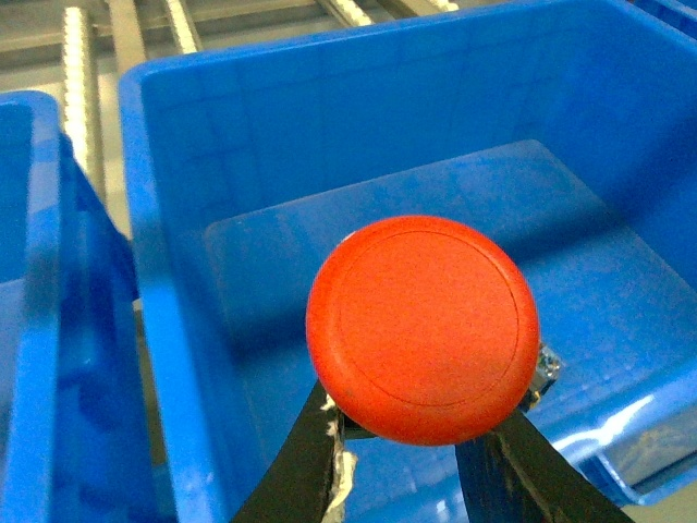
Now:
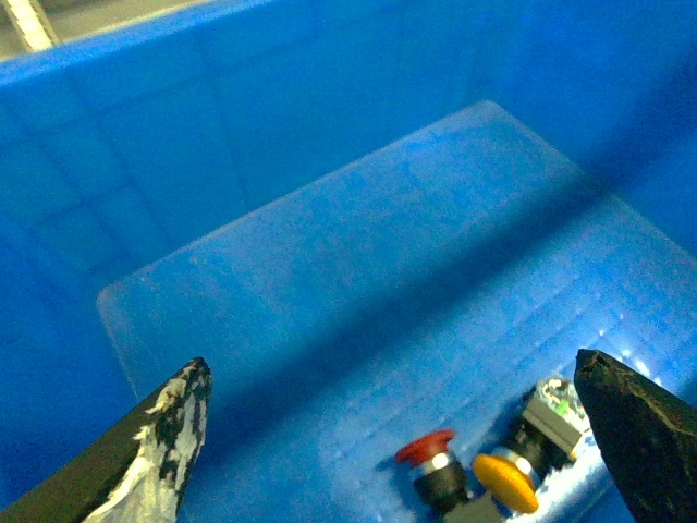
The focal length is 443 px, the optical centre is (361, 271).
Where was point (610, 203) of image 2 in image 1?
[622, 231]
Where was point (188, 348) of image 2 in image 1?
[265, 274]
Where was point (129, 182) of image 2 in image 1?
[250, 145]
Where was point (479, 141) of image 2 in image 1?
[519, 168]
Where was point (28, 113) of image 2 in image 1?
[208, 85]
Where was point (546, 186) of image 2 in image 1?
[569, 211]
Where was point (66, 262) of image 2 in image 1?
[195, 195]
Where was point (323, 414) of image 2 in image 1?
hidden
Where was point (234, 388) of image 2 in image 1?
[291, 309]
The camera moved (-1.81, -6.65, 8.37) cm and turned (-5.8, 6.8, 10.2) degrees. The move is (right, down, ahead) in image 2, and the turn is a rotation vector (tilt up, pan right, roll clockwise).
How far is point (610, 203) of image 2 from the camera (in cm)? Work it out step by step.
Same point in image 1: (622, 231)
Lens distortion: small
With the camera's turn undone = (622, 231) rotated by (5.8, -6.8, -10.2) degrees = (545, 150)
Shift in x = 545 - 610 = -65 px
Pixels from centre = 545 - 361 = 184 px
Depth = (focal length · move right - pixels from centre · move ahead) / shift = (443 · (-1.81) - 184 · 8.37) / (-65) = (-801.83 - 1540.08) / (-65) = -2341.91 / (-65) = 36.0 cm
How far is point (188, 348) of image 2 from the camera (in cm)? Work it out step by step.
Same point in image 1: (265, 274)
Lens distortion: small
With the camera's turn undone = (265, 274) rotated by (5.8, -6.8, -10.2) degrees = (206, 251)
Shift in y = 251 - 348 = -97 px
Pixels from centre = 251 - 271 = -20 px
Depth = (focal length · move down - pixels from centre · move ahead) / shift = (443 · (-6.65) - (-20) · 8.37) / (-97) = (-2945.95 - (-167.4)) / (-97) = -2778.55 / (-97) = 28.6 cm
